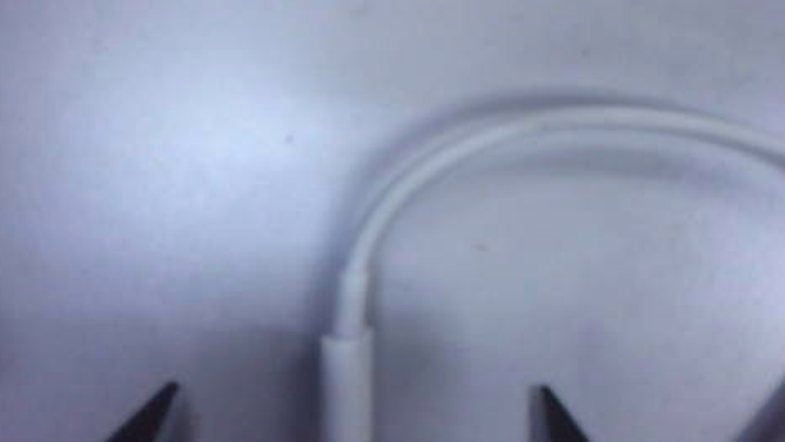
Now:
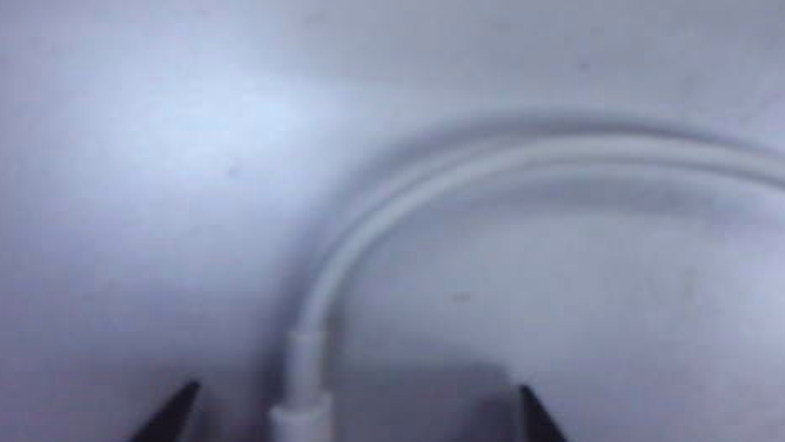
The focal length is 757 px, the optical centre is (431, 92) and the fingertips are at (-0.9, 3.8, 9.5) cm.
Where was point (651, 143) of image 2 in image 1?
[644, 115]
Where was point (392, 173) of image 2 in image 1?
[421, 141]
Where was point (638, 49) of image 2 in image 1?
[634, 38]
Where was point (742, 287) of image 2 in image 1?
[717, 239]
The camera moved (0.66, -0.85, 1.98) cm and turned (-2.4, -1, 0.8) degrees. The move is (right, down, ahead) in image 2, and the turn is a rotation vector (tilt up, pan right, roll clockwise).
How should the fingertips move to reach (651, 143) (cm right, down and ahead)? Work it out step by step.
In image 1: (644, 115)
Lens distortion: small
With the camera's turn undone = (644, 115) rotated by (2.4, 1, -0.8) degrees = (658, 80)
Disparity in y = 80 - 143 = -63 px
Pixels from centre = 80 - 92 = -12 px
Depth = (focal length · move down - pixels from centre · move ahead) / disparity = (757 · (-0.85) - (-12) · 1.98) / (-63) = (-643.45 - (-23.76)) / (-63) = -619.69 / (-63) = 9.8 cm
Right of the camera = (x - centre x) · depth / focal length = (651 - 431) · 9.8 / 757 = 2.8 cm
Down from the camera = (y - centre y) · depth / focal length = (143 - 92) · 9.8 / 757 = 0.7 cm
From the fingertips = (right, down, depth) - fingertips = (2.8, 0.7, 9.8) - (-0.9, 3.8, 9.5) = (3.7, -3.1, 0.3) cm
Is that point where the fingertips would close? no
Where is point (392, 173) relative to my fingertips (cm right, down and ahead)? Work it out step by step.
In image 1: (421, 141)
Lens distortion: small
With the camera's turn undone = (421, 141) rotated by (2.4, 1, -0.8) degrees = (435, 109)
Disparity in y = 109 - 173 = -64 px
Pixels from centre = 109 - 92 = 17 px
Depth = (focal length · move down - pixels from centre · move ahead) / disparity = (757 · (-0.85) - 17 · 1.98) / (-64) = (-643.45 - 33.66) / (-64) = -677.11 / (-64) = 10.6 cm
Right of the camera = (x - centre x) · depth / focal length = (392 - 431) · 10.6 / 757 = -0.5 cm
Down from the camera = (y - centre y) · depth / focal length = (173 - 92) · 10.6 / 757 = 1.1 cm
From the fingertips = (right, down, depth) - fingertips = (-0.5, 1.1, 10.6) - (-0.9, 3.8, 9.5) = (0.4, -2.7, 1.1) cm
Is that point where the fingertips would close? no
